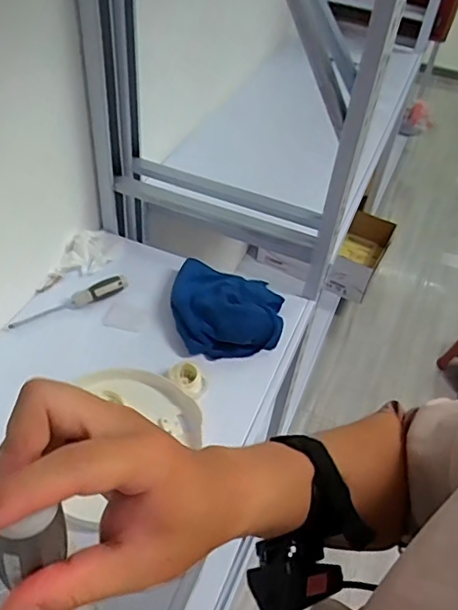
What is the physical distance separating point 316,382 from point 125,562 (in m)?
1.830

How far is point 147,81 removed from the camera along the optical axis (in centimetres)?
124.1

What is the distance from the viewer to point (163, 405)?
2.423ft

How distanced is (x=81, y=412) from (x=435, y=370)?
2085 mm

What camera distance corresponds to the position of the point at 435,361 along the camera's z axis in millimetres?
2120

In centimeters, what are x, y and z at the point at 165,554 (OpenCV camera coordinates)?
(-2.9, 11.4, 24.7)

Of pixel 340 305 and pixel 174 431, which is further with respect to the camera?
pixel 340 305

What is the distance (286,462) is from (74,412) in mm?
161

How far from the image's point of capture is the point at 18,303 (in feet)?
2.899

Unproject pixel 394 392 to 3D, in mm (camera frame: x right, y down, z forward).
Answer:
(645, 339, 2113)

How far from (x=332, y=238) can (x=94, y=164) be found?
1.355 ft

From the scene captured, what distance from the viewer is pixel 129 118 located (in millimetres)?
904

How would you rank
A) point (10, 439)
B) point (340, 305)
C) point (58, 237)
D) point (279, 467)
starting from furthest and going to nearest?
point (340, 305), point (58, 237), point (279, 467), point (10, 439)

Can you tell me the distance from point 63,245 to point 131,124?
0.775 feet

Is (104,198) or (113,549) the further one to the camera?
(104,198)

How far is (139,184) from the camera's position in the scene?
37.96 inches

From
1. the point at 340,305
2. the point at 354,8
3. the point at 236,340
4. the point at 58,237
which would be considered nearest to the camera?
the point at 236,340

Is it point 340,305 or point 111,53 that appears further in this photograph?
point 340,305

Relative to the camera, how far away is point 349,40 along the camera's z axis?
1997mm

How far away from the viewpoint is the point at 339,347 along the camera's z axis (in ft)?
6.961

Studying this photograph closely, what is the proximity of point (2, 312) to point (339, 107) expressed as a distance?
1.975 feet

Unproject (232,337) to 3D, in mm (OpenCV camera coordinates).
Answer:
(5, 47, 789)

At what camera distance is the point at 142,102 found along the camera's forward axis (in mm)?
1316
